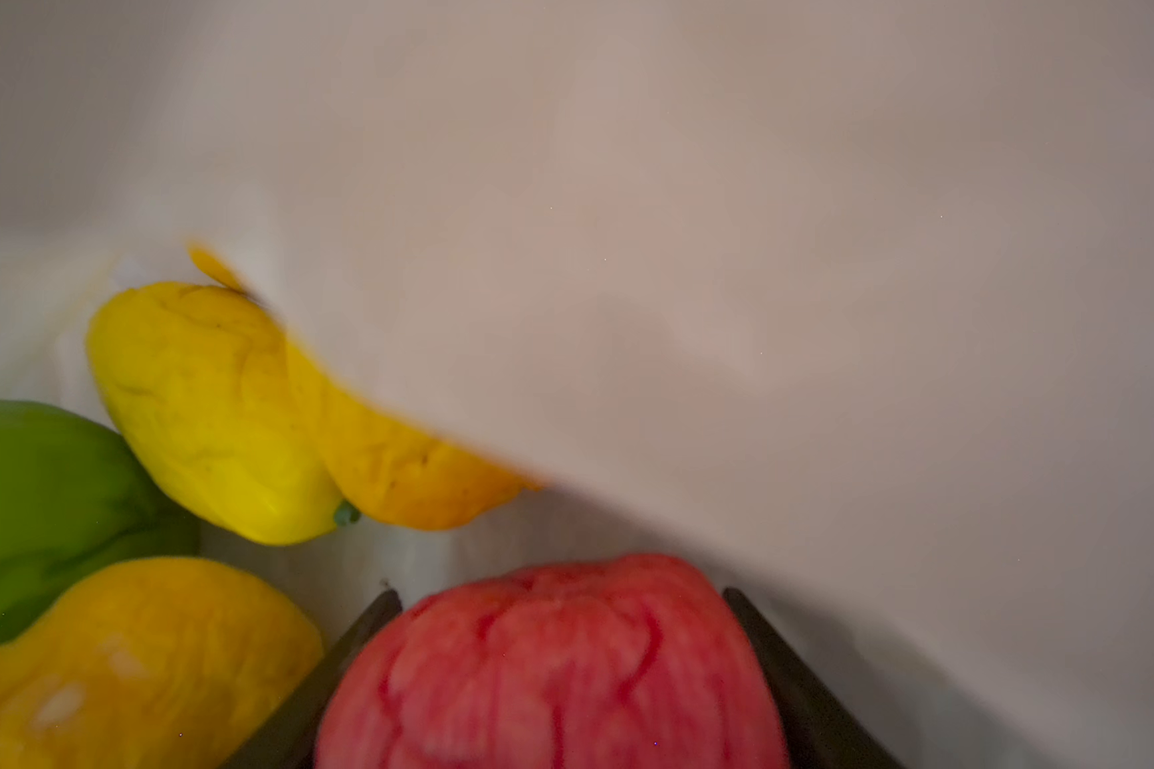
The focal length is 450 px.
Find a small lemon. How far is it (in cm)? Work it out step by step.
Location: (184, 346)
Endpoints: (161, 282), (255, 541)
Apparent size = sqrt((255 - 161)**2 + (541 - 282)**2) = 276 px
True size ~ 7.7 cm
Distance from the camera = focal length * true size / apparent size = 450 * 7.7 / 276 = 12.6 cm
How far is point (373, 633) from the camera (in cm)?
7.6
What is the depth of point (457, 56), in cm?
19.0
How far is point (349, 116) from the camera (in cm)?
19.6
